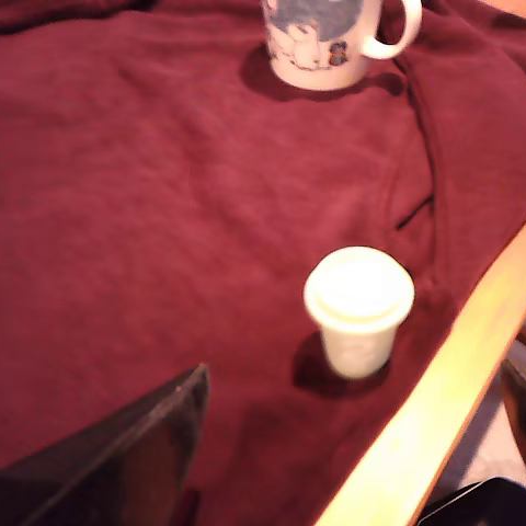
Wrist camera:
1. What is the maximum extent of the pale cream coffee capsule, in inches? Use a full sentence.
From one end to the other, the pale cream coffee capsule is roughly 1.9 in.
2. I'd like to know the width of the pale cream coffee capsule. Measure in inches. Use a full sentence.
Side to side, the width of the pale cream coffee capsule is about 1.4 in.
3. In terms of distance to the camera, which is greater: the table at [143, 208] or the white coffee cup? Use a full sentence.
When the table and the white coffee cup are compared by camera distance, the farther is the white coffee cup.
